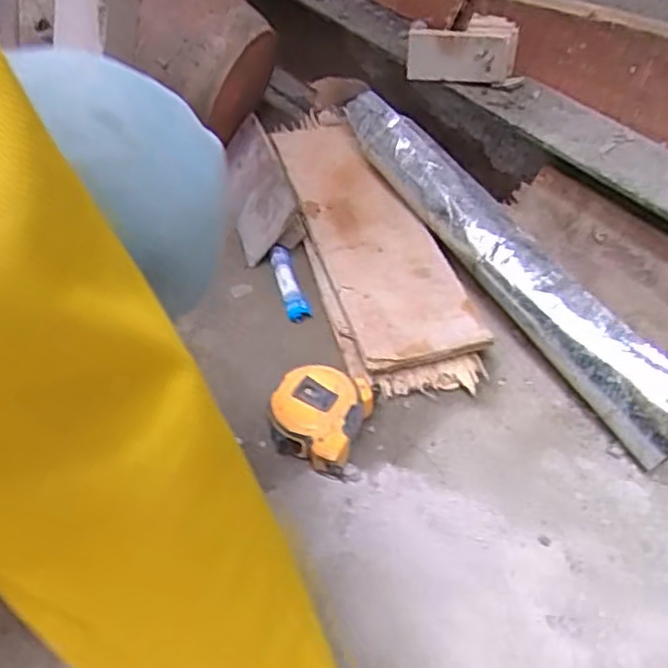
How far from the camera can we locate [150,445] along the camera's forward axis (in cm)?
16.2

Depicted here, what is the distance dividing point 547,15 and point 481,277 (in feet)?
0.97

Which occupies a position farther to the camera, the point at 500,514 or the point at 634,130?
the point at 634,130

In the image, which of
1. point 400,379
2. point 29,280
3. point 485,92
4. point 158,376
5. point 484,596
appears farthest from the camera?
point 485,92

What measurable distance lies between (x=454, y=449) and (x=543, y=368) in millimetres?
127

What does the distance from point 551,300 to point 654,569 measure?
0.760ft

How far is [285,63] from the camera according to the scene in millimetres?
928

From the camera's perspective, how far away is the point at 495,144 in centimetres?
68.5

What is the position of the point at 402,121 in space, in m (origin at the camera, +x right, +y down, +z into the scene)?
(0.073, -0.226, 0.688)

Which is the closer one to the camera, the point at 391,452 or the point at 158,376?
the point at 158,376

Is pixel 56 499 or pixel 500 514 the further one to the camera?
pixel 500 514

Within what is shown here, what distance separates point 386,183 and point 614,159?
9.05 inches

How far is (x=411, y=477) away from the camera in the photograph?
0.52 m

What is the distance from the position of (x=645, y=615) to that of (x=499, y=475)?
0.14 meters

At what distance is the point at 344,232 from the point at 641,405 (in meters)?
0.32

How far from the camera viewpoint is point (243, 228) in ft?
2.24

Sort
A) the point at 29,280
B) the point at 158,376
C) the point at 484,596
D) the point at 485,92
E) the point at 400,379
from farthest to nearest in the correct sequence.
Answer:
the point at 485,92 > the point at 400,379 > the point at 484,596 > the point at 158,376 > the point at 29,280

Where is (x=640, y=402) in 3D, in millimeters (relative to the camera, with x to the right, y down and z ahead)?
(247, 55, 521)

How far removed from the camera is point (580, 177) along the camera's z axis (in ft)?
2.01

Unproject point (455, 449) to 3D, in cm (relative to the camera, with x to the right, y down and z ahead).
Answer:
(10.3, 9.8, 54.9)

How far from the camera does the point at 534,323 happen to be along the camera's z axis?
0.59 metres

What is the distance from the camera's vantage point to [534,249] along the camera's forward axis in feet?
1.99

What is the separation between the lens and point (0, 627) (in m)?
0.44
